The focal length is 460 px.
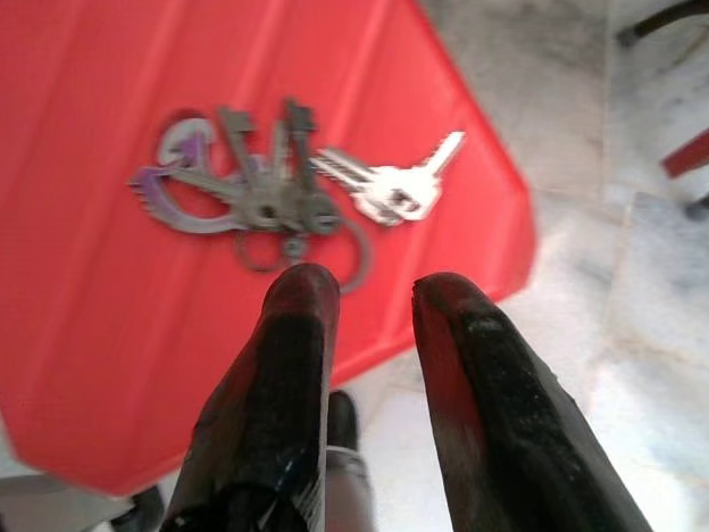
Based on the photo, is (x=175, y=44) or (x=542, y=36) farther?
(x=542, y=36)

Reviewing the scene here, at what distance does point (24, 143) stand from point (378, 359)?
0.696 ft

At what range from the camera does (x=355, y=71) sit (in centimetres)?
22.9

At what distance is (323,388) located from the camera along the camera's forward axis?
0.067m

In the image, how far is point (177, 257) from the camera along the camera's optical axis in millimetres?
222

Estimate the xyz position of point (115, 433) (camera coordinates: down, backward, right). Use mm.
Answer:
(80, -220, -114)

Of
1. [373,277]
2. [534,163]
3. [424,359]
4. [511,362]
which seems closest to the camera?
[511,362]

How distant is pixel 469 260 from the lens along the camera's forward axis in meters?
0.217

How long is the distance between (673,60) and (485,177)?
2.190ft

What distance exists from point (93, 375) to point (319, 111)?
0.556ft

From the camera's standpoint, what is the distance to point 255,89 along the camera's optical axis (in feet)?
0.757

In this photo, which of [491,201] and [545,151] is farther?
[545,151]

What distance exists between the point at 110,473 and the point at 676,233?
73.2cm

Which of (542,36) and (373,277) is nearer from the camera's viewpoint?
(373,277)

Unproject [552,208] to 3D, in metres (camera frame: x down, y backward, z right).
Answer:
(-0.084, -0.661, 0.286)

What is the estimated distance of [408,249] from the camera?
21.7cm

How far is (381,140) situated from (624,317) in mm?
569

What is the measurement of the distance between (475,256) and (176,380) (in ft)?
0.503

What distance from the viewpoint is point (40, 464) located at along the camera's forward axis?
22.3cm

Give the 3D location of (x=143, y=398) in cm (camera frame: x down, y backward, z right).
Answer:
(6.3, -22.0, -10.1)

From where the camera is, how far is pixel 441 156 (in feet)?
0.722

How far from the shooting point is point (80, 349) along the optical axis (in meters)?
0.224

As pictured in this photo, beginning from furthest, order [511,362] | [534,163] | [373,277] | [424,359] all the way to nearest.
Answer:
[534,163] > [373,277] > [424,359] > [511,362]
